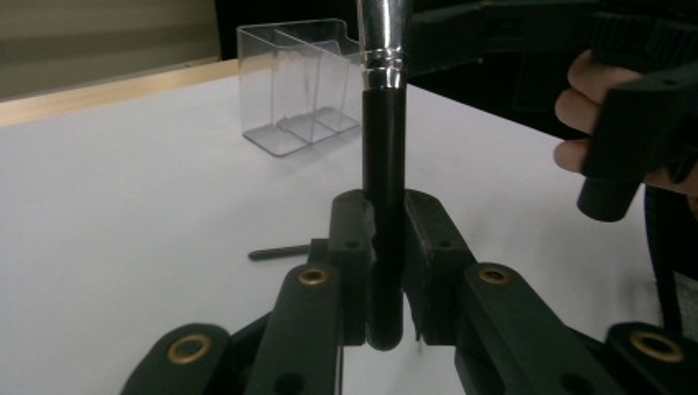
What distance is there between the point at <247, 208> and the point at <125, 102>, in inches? Just about 8 inches.
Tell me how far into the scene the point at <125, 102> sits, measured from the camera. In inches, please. Approximately 14 inches.
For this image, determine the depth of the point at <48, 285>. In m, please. About 0.19 metres from the camera.
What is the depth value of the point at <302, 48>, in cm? It's roughly 28 centimetres from the lens.
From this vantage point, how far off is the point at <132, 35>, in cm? Depth: 135 centimetres.
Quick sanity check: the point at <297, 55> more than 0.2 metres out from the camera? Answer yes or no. Yes.
